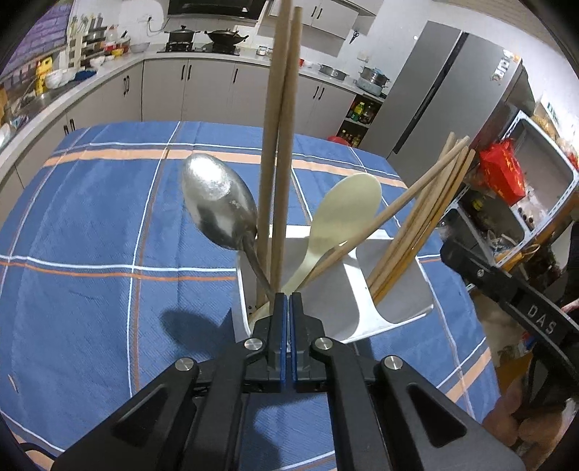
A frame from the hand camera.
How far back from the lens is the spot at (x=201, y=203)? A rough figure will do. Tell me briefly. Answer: 4 inches from the camera.
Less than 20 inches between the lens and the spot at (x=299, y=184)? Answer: Yes
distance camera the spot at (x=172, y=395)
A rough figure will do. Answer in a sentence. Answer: Its depth is about 2 inches.
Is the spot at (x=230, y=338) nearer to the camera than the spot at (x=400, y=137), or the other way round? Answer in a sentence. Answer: It's the spot at (x=230, y=338).
